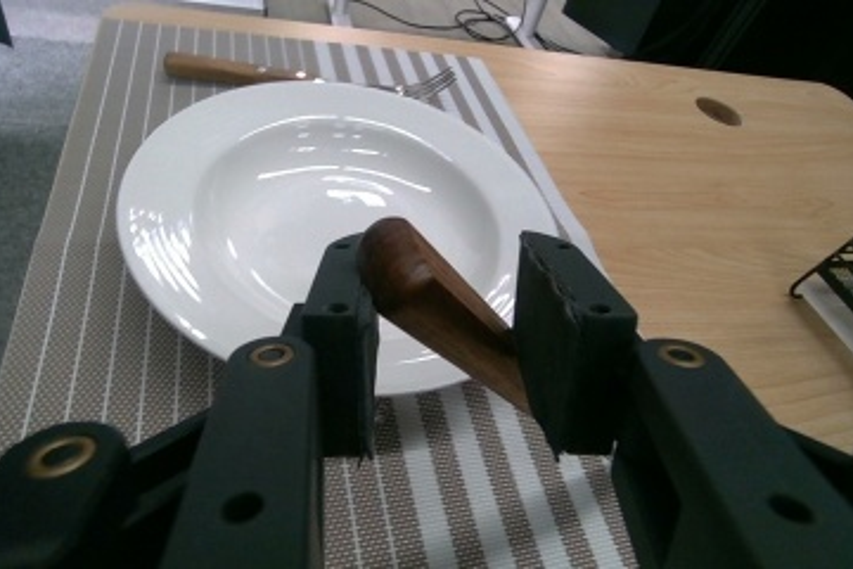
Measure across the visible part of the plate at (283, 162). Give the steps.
Real span: about 20.9 cm
Edge pixels: (119, 238), (532, 183)
Span in the image = sqrt((532 - 119)^2 + (238 - 183)^2) = 417 px
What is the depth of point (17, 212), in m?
1.054
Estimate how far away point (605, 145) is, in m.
0.417
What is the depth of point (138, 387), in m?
0.207
